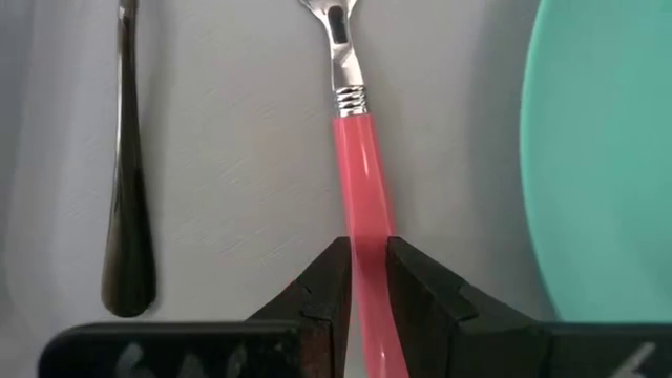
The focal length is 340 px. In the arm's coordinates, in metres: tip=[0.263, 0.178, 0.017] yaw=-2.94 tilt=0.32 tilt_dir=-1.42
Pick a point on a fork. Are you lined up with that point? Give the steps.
Fork: at (360, 180)
Spot straight below the gripper: (368, 248)
Error right in the image: about -0.002 m
Error up in the image: about 0.023 m
Image right, in the arm's axes = (cos(yaw), sin(yaw)) = (cos(-2.94), sin(-2.94)) = (-0.980, -0.200)
Image up, in the arm's axes = (-sin(yaw), cos(yaw)) = (0.200, -0.980)
Move = error right * image right + error up * image up = -0.002 * (-0.980, -0.200) + 0.023 * (0.200, -0.980) = (0.007, -0.022) m
Goal = tip + move = (0.263, 0.178) + (0.007, -0.022) = (0.270, 0.156) m
Length of the move = sqrt(0.007^2 + (-0.022)^2) = 0.023 m
Lined up (within 0.02 m)? 0.023 >= 0.02, so no
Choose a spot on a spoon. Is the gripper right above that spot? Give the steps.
Spoon: at (127, 167)
Spot straight below the gripper: (368, 248)
Error right in the image: about -0.084 m
Error up in the image: about 0.027 m
Image right, in the arm's axes = (cos(yaw), sin(yaw)) = (cos(-2.94), sin(-2.94)) = (-0.980, -0.200)
Image up, in the arm's axes = (-sin(yaw), cos(yaw)) = (0.200, -0.980)
Move = error right * image right + error up * image up = -0.084 * (-0.980, -0.200) + 0.027 * (0.200, -0.980) = (0.088, -0.010) m
Goal = tip + move = (0.263, 0.178) + (0.088, -0.010) = (0.351, 0.168) m
Length of the move = sqrt(0.088^2 + (-0.010)^2) = 0.089 m
Lined up (within 0.02 m)? 0.089 >= 0.02, so no
